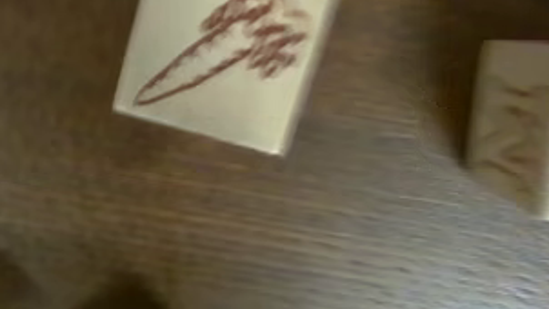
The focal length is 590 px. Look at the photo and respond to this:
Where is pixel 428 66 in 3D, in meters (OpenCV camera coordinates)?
(0.032, -0.019, 0.135)

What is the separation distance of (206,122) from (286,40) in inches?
0.74

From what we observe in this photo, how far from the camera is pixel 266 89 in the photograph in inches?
3.94

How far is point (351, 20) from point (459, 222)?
53 millimetres

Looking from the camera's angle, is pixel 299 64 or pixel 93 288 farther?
pixel 93 288

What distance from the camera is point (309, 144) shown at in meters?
0.14

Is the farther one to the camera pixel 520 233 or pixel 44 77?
pixel 520 233

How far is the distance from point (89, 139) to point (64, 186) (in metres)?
0.01

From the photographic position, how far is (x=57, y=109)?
0.12 m

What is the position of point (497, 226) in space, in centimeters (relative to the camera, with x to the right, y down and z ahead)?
(5.0, 1.6, 14.6)

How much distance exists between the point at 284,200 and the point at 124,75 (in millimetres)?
54

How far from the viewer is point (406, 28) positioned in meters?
0.13

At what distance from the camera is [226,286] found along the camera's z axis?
0.14 meters

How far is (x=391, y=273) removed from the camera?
14.5 centimetres

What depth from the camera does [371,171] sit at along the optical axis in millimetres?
139

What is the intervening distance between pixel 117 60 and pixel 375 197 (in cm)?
6.6

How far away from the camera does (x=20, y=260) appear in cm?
13.1

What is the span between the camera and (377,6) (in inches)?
5.14

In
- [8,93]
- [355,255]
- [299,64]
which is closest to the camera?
[299,64]

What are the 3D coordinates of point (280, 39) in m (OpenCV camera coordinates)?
(0.001, -0.019, 0.099)

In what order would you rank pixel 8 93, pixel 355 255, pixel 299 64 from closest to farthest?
pixel 299 64 < pixel 8 93 < pixel 355 255

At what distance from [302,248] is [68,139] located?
5.9 cm
